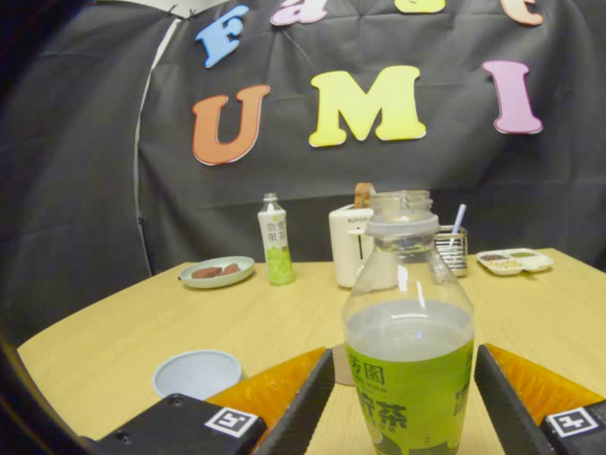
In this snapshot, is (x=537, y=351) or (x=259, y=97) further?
(x=259, y=97)

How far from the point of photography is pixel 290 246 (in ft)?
2.874

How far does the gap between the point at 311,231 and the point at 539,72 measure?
95.3cm

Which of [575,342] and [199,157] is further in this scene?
[199,157]

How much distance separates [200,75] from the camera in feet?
3.214

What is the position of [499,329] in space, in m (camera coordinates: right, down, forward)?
(0.230, 0.148, 0.273)

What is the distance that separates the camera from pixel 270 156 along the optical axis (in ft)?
2.880

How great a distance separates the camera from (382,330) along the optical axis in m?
0.103

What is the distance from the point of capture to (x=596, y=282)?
30.8 centimetres

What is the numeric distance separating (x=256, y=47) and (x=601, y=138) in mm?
1284

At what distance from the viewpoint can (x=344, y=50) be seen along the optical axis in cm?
79.7

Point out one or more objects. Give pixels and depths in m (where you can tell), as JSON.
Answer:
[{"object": "uncapped bottle", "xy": [411, 356], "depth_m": 0.094}, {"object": "cup", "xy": [197, 373]}]

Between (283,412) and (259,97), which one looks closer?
(283,412)

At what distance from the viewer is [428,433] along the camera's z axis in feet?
0.306

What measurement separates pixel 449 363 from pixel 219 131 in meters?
1.024

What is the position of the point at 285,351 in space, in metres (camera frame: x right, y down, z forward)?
(-0.032, 0.165, 0.318)

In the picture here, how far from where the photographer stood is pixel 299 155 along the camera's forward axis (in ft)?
2.784

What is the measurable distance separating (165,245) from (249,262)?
19.87 inches
